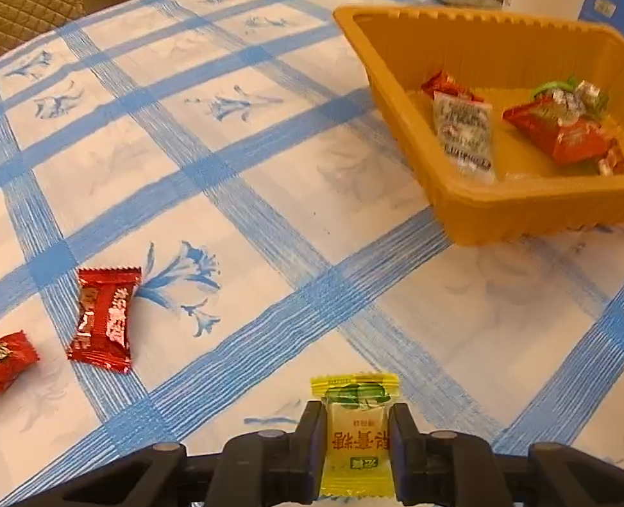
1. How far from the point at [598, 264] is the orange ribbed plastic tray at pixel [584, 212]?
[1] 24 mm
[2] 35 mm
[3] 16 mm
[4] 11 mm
[2]
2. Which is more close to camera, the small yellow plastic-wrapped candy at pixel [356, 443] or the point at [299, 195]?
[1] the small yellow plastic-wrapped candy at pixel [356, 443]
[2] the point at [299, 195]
[1]
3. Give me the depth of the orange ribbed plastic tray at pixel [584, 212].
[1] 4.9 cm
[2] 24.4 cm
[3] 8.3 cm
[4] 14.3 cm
[2]
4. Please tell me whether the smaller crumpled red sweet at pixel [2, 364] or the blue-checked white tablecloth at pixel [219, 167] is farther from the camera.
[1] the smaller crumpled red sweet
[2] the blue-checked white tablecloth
[2]
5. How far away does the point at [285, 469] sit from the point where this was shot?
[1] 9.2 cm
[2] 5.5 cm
[1]
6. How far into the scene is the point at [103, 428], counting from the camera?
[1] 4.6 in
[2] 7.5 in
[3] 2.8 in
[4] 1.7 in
[2]
